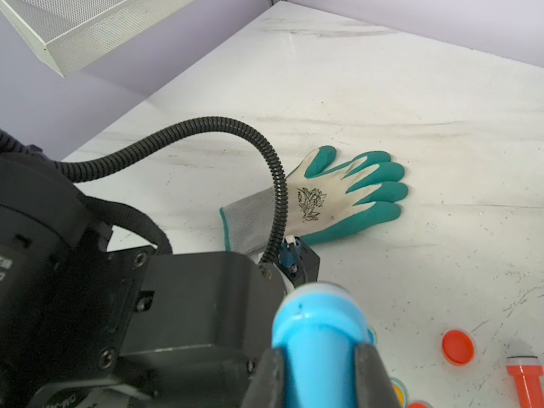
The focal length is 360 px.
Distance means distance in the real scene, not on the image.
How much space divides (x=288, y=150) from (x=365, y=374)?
0.433 metres

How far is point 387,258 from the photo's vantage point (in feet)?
1.237

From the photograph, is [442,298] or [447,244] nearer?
[442,298]

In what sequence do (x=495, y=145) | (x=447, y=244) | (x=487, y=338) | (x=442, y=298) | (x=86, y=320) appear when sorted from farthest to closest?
1. (x=495, y=145)
2. (x=447, y=244)
3. (x=442, y=298)
4. (x=487, y=338)
5. (x=86, y=320)

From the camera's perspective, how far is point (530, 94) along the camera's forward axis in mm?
443

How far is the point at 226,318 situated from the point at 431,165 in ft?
1.210

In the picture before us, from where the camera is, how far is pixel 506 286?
0.328 meters

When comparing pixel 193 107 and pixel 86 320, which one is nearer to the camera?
pixel 86 320

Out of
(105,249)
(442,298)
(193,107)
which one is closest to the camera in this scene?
(105,249)

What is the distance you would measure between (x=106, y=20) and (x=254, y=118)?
0.741ft

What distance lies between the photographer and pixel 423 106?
48.3 centimetres

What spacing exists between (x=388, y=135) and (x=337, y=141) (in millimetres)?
72

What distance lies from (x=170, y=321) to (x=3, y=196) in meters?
0.071

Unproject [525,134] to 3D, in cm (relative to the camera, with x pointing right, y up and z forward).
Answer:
(32.5, 8.3, 41.3)

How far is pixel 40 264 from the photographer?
140 millimetres

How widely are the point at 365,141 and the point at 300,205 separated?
0.432 ft

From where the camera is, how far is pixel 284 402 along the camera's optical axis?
8.3 centimetres

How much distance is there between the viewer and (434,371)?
0.311m

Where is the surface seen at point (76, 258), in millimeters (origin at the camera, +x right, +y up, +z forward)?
(-80, -20, 164)

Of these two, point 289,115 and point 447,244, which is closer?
point 447,244

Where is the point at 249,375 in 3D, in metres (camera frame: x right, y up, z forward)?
(-0.007, -0.059, 0.142)

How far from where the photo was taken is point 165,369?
5.84 inches

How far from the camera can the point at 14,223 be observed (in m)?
0.137
